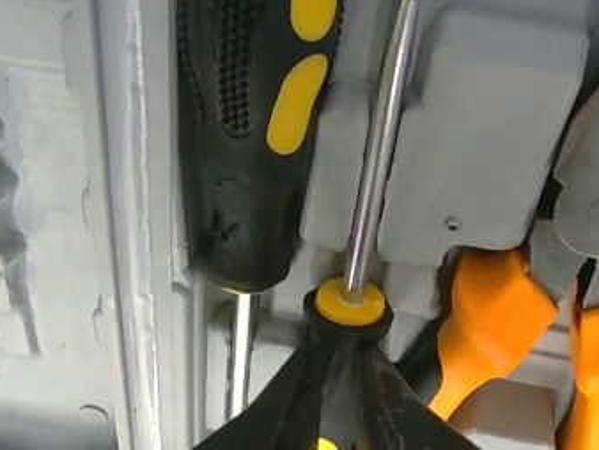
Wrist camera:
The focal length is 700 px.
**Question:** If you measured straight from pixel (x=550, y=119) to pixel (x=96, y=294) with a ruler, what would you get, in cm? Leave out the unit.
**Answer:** 11.5

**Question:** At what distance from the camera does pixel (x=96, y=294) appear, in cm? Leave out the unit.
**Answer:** 17.4

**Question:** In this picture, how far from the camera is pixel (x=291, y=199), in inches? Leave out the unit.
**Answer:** 5.1

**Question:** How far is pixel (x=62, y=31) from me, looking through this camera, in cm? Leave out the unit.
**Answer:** 12.9

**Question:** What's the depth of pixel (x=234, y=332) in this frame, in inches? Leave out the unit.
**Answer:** 6.1

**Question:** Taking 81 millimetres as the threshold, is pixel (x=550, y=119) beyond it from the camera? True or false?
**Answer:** True

